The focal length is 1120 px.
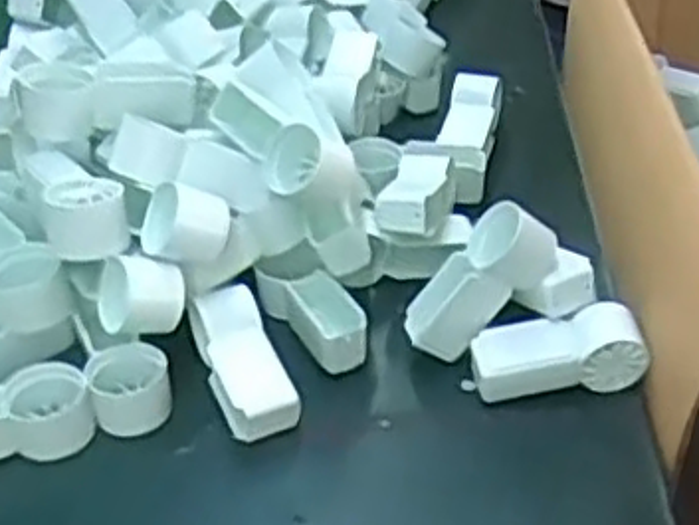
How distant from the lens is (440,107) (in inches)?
33.07

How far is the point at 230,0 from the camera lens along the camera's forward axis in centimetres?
81.8

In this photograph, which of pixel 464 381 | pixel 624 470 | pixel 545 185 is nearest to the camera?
pixel 624 470

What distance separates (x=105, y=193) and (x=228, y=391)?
0.118 m

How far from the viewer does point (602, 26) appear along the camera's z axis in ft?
2.357

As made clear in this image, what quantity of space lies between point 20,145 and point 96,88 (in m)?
0.057

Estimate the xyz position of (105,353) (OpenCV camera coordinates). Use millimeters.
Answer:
(-124, 47, 596)

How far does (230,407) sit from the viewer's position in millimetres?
575

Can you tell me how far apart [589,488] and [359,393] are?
135 millimetres

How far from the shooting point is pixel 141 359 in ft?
1.956

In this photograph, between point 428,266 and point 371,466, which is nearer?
point 371,466

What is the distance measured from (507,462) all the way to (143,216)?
0.234m

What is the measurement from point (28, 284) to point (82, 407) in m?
0.069

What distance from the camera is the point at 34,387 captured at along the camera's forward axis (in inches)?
23.11

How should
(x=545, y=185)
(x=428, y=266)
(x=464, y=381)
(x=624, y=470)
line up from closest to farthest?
(x=624, y=470), (x=464, y=381), (x=428, y=266), (x=545, y=185)

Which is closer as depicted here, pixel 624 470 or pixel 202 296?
pixel 624 470

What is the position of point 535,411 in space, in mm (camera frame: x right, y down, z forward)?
(99, 79, 585)

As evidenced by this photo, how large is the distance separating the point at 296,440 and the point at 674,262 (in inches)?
8.33

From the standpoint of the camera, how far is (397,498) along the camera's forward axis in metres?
0.537

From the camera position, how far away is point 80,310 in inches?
24.03

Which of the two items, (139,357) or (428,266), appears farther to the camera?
(428,266)

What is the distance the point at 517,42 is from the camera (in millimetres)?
1057

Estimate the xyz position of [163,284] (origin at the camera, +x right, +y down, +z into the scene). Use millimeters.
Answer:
(-95, 11, 591)
